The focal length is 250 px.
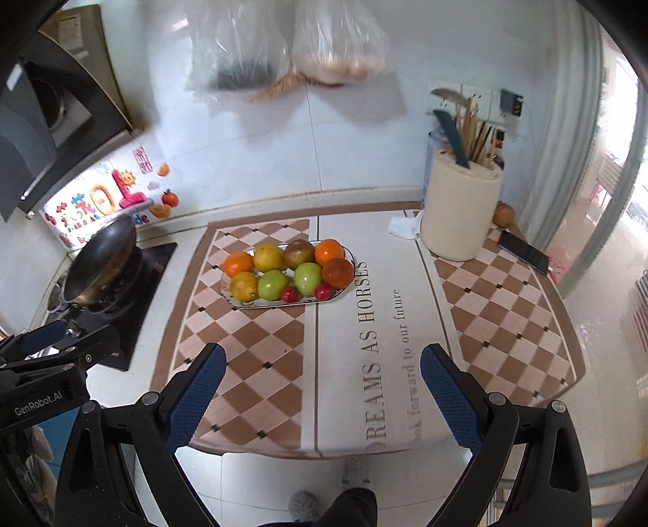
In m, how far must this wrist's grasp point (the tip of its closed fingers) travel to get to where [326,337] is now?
0.291

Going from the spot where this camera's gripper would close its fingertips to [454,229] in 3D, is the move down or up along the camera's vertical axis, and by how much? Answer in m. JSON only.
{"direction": "up", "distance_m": 0.125}

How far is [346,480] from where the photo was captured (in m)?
0.782

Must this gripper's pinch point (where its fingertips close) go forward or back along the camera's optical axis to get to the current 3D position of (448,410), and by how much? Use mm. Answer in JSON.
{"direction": "back", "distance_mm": 46}

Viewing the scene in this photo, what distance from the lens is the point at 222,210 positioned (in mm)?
642

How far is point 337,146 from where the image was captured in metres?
0.523

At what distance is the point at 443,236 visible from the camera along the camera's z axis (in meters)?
0.454

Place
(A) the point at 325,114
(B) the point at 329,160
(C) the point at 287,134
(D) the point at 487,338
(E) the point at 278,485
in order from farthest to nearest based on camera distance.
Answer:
(E) the point at 278,485 → (B) the point at 329,160 → (C) the point at 287,134 → (A) the point at 325,114 → (D) the point at 487,338

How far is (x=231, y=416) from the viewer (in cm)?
33.5

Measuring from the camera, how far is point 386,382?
1.146 ft

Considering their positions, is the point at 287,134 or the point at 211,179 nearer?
the point at 287,134

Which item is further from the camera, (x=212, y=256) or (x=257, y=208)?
(x=257, y=208)

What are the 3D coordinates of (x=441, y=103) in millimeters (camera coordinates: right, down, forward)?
(267, -386, 415)

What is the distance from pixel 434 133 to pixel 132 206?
869 millimetres

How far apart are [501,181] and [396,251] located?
268mm

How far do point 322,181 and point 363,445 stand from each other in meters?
0.570

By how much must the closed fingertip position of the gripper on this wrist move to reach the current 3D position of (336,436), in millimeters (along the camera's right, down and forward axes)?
(20, 193, 177)

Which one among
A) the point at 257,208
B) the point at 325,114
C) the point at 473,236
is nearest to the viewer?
the point at 473,236

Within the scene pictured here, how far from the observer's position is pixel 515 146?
0.456 metres

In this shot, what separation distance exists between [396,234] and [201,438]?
0.567 meters

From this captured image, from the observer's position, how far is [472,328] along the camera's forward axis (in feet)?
1.251

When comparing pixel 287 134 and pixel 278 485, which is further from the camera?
pixel 278 485

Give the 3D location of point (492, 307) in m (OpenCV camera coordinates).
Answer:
(0.326, 0.062, 0.398)

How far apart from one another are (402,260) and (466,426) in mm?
456

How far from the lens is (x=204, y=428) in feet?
1.054

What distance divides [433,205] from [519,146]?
0.386 metres

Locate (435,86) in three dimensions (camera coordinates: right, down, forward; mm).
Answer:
(247, -410, 387)
